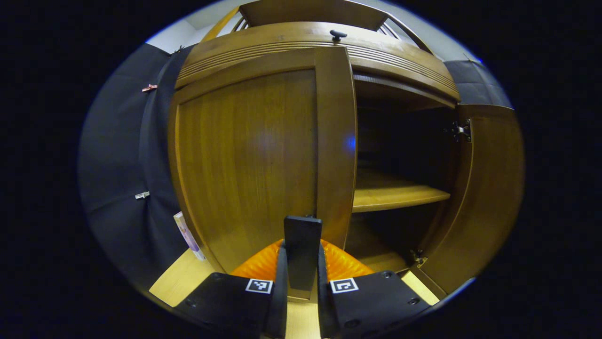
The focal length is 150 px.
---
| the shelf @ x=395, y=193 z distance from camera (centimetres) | 24.5 |
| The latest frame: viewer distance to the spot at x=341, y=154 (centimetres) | 13.6 |
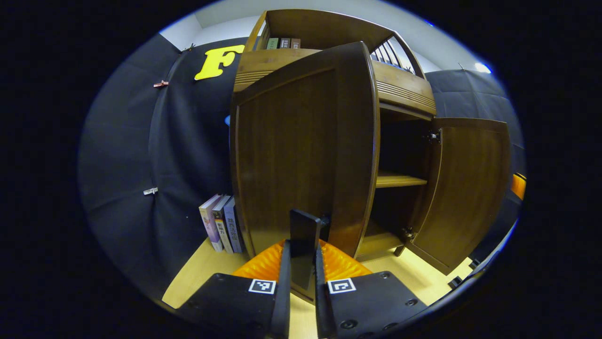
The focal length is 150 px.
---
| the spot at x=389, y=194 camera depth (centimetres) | 56.0 |
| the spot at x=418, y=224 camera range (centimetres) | 35.7 |
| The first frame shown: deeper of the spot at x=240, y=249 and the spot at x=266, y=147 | spot at x=240, y=249 |
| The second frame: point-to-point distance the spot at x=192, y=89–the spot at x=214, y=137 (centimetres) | 38.9 |
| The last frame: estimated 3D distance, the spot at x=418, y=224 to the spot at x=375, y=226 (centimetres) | 23.1 |
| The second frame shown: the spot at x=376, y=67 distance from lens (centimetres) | 26.0 |
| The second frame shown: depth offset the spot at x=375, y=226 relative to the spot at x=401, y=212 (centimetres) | 10.3 |
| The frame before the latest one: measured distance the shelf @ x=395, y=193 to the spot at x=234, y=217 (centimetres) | 27.9 |
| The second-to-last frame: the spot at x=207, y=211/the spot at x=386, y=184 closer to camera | spot at x=207, y=211 |
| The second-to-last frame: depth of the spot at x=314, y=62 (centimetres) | 11.6 |
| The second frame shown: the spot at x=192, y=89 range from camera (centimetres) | 56.1 |
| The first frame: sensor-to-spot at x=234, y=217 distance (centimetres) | 18.0 |
